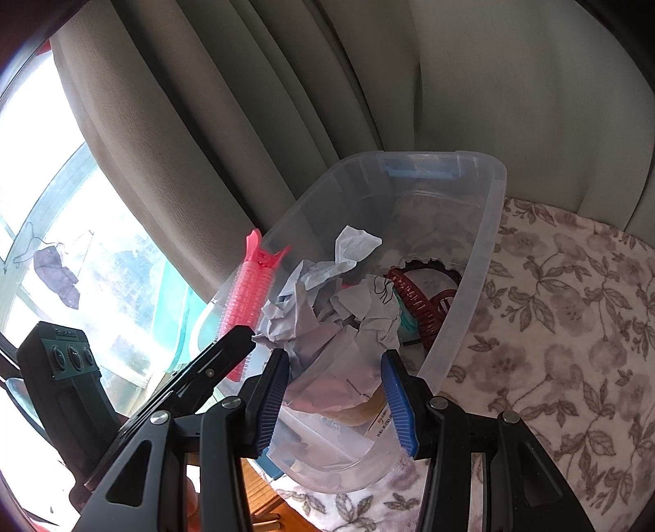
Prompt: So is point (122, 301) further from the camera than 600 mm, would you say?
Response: yep

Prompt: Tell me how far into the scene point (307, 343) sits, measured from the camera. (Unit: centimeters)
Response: Somewhere near 11.7 cm.

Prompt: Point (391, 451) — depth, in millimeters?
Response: It's roughly 93 mm from the lens.

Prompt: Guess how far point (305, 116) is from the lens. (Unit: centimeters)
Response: Approximately 30.0 cm.

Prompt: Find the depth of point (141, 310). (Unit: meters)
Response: I'd say 1.059 m.

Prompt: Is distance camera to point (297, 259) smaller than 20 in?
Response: yep

